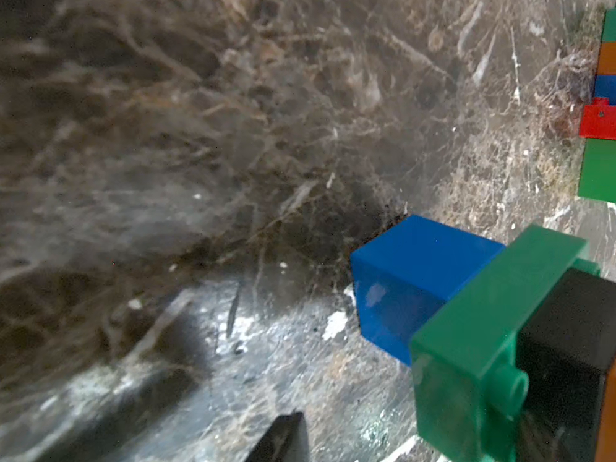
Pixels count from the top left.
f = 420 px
The photo places point x=262, y=275 at a depth of 11.8 centimeters.
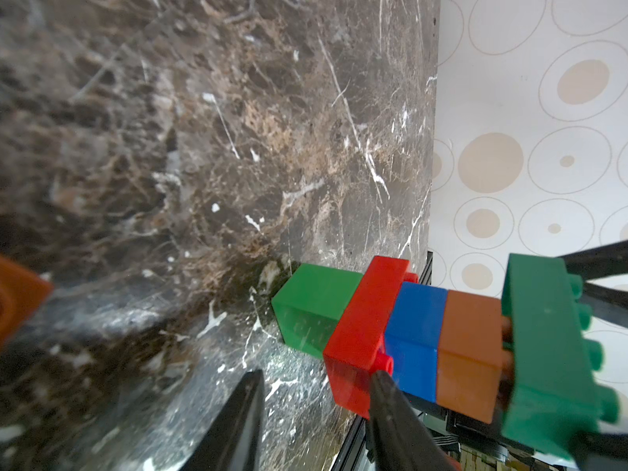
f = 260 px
The photo places point x=418, y=447 at a depth of 6.2 centimeters.
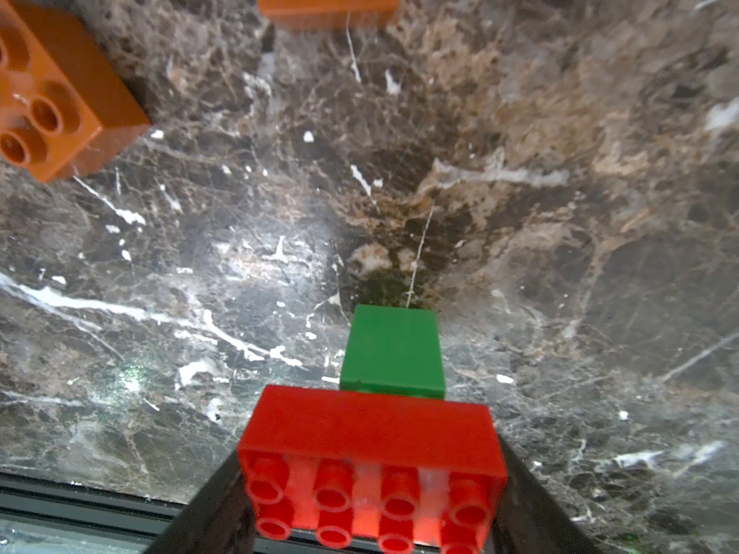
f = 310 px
The photo places point x=318, y=298 at a depth of 12.7 centimeters.
